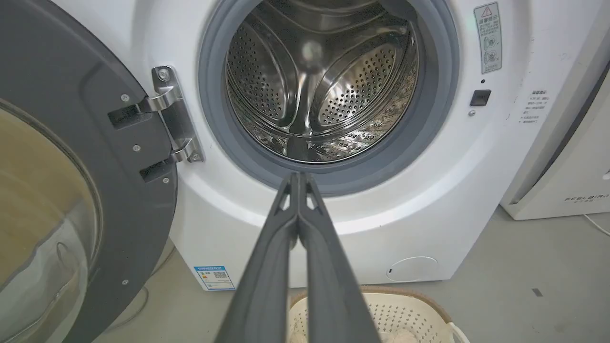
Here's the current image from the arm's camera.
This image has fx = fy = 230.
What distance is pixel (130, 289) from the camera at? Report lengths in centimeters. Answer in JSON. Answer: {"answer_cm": 32.2}
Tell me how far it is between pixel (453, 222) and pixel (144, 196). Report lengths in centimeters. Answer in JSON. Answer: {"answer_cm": 50.9}
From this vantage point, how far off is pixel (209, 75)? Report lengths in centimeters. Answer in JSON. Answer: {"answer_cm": 29.2}
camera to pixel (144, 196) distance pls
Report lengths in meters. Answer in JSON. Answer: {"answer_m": 0.292}
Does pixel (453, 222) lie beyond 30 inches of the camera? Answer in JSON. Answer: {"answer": false}
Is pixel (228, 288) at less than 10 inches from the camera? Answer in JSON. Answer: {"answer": false}
